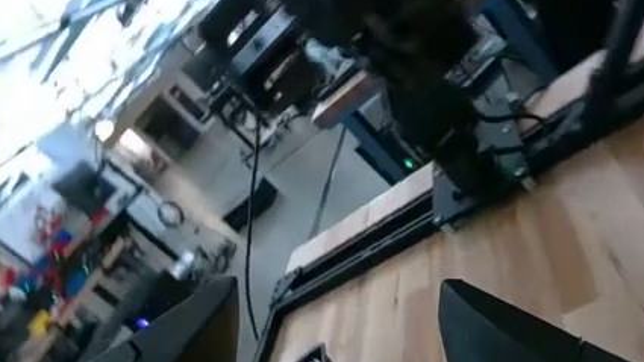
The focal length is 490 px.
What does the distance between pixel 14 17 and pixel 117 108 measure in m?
1.104

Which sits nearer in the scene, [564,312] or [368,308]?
[564,312]

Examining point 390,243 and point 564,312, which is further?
point 390,243

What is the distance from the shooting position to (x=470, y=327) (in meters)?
0.090

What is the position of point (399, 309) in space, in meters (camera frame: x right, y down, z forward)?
(0.092, 0.155, 0.581)

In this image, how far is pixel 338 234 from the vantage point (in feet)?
2.823

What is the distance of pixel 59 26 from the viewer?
4.472 metres

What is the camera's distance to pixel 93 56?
4.689 meters

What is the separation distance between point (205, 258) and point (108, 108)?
1.799m

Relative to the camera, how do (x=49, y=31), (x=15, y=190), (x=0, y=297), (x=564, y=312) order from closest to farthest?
(x=564, y=312) → (x=0, y=297) → (x=15, y=190) → (x=49, y=31)

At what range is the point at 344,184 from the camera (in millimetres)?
3528

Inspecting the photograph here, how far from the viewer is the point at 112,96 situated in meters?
4.712

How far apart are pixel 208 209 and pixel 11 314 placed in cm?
173.0

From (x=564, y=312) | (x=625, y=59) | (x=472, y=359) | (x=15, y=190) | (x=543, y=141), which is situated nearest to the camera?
(x=472, y=359)

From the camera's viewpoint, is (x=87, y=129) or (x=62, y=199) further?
(x=87, y=129)

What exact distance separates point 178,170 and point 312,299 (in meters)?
3.991

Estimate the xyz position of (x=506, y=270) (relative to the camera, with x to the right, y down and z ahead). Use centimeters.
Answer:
(18.7, 9.1, 49.7)

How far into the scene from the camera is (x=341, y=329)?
2.103 ft

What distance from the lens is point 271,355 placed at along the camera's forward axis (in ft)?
2.407

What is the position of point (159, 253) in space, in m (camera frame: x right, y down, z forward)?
(-1.336, 0.601, 3.964)

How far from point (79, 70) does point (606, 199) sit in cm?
496.8

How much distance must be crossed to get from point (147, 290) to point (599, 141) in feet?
12.188

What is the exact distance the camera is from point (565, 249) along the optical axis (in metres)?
0.460
